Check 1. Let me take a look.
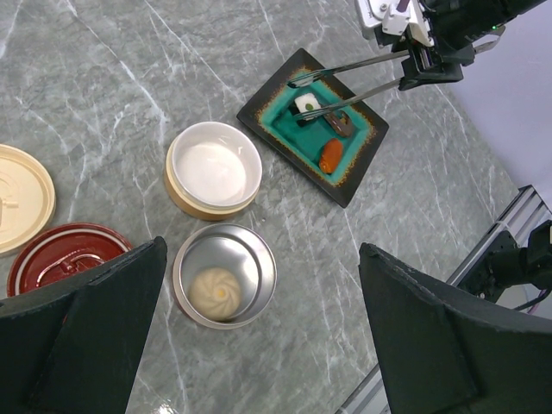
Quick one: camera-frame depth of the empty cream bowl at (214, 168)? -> Approx. 438 millimeters.
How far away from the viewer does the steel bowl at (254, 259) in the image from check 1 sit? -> Approx. 409 millimeters.
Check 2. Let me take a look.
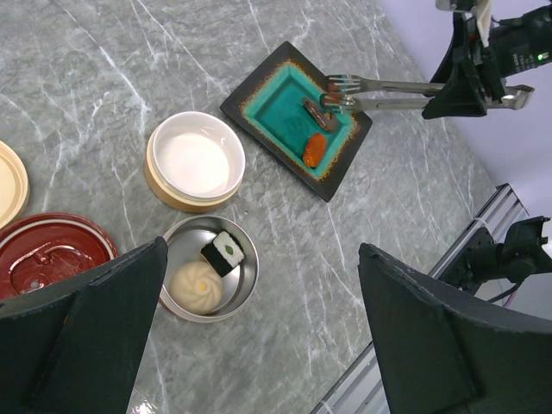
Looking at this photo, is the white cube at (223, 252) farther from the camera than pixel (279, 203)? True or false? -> False.
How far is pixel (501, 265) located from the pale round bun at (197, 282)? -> Approx. 507 millimeters.
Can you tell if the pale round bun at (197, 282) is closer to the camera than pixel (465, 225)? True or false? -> True.
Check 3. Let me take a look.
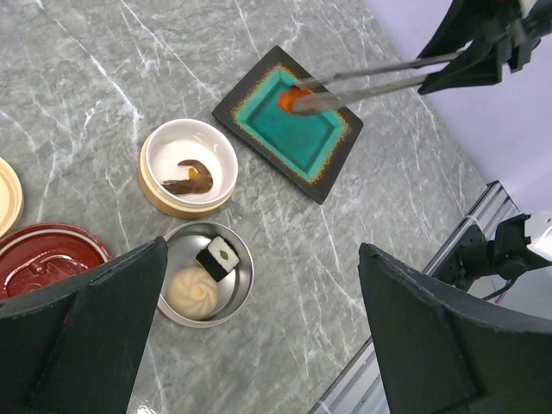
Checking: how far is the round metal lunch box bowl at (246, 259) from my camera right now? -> Approx. 400 millimeters.
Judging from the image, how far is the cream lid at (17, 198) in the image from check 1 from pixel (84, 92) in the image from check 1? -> Approx. 153 millimeters.
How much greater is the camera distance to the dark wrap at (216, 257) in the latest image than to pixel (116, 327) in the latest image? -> Approx. 274 millimeters.
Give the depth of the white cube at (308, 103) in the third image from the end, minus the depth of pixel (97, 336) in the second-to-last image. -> 425 millimeters.
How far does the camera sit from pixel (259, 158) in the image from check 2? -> Approx. 493 millimeters.
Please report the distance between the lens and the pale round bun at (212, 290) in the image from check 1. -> Approx. 361 millimeters.
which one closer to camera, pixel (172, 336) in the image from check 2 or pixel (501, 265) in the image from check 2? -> Pixel (172, 336) in the image from check 2.
